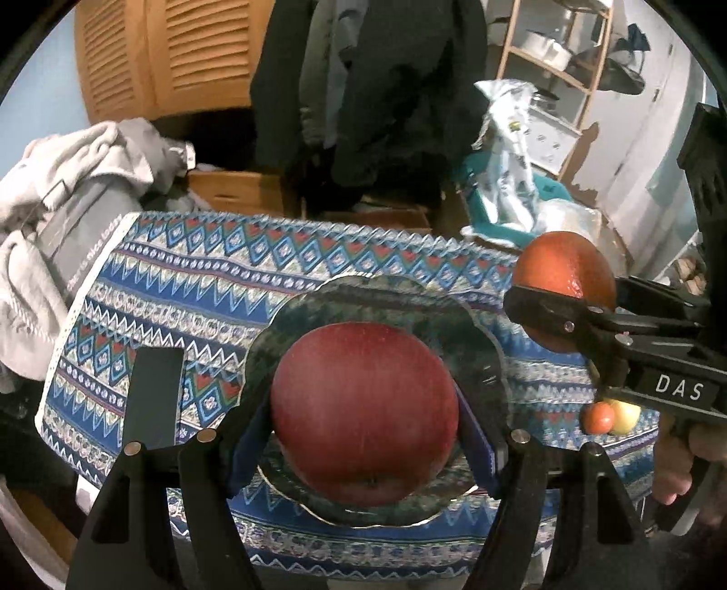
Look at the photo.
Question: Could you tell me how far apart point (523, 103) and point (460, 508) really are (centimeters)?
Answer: 74.0 cm.

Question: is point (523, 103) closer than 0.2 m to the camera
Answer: No.

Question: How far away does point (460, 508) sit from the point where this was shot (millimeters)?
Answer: 203 mm.

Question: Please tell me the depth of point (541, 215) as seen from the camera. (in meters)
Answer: 0.510 m.

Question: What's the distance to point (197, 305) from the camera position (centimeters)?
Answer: 29.8 cm.

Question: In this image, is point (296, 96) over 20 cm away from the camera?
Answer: Yes.

